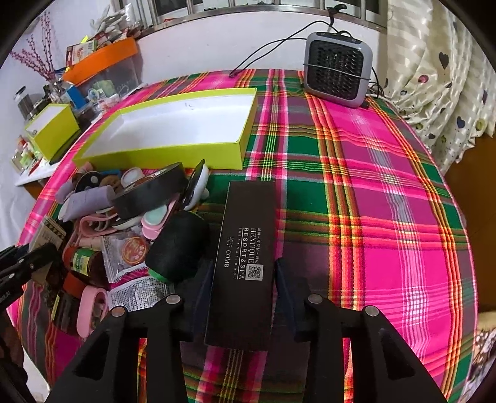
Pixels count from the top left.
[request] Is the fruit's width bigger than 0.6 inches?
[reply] I can't spot any fruit.
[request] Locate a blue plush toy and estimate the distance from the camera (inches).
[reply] I can't answer that: there isn't a blue plush toy in the photo.
